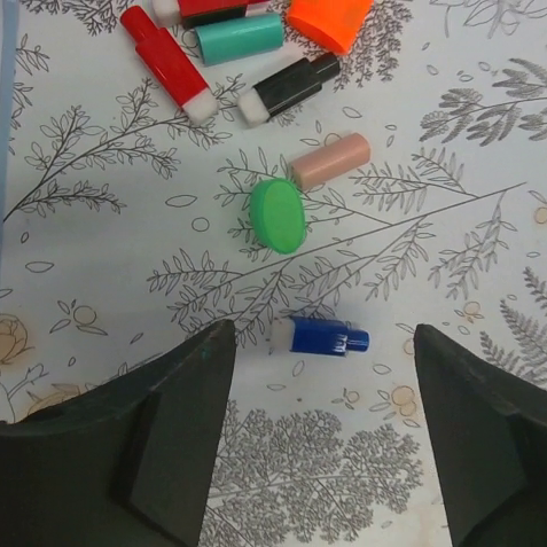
Question: 100 mm forward along the gripper axis — would that still leave it short of the red cap at (139, 25)? Return a boolean.
Answer: false

Question: Do I correct left or right to get aligned with the red cap at (139, 25)? Reply in plain English.
Answer: I'd say left.

